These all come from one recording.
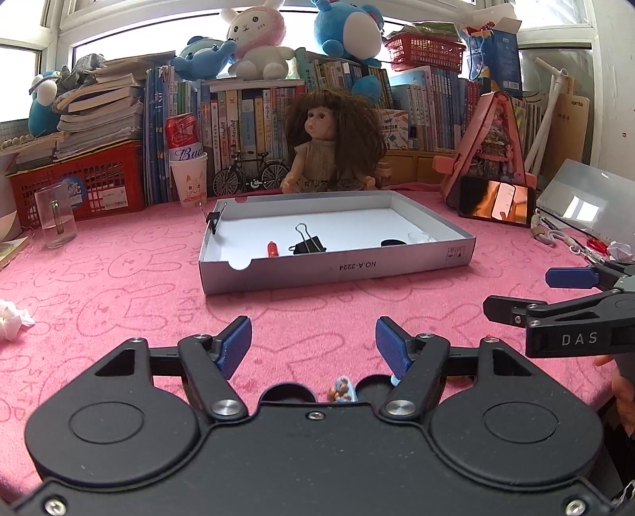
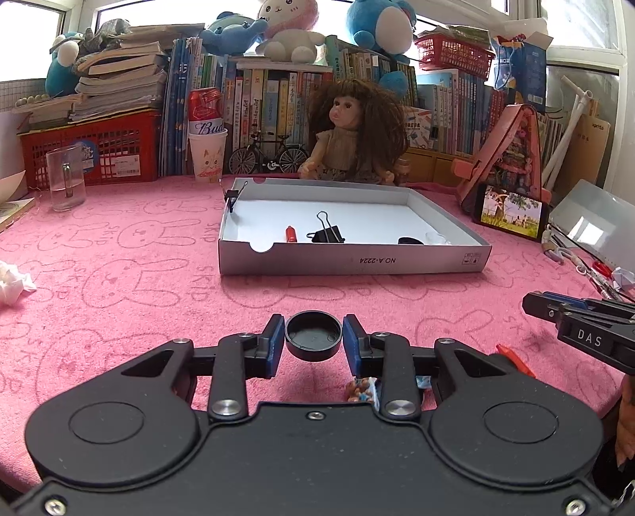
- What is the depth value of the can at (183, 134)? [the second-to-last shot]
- approx. 47.4 cm
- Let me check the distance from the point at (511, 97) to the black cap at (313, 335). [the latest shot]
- approx. 86.9 cm
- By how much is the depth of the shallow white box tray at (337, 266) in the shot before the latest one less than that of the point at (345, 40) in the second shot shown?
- 29.3 cm
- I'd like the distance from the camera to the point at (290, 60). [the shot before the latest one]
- approx. 60.5 cm
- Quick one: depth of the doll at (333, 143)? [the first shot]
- approx. 53.8 cm
